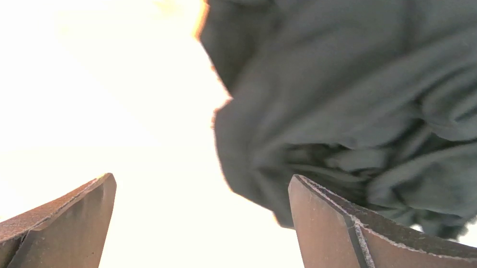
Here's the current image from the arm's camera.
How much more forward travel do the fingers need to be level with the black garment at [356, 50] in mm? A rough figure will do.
Around 82 mm.
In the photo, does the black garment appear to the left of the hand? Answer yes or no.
No.
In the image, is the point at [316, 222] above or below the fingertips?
Below.
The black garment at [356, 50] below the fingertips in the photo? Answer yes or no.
No.
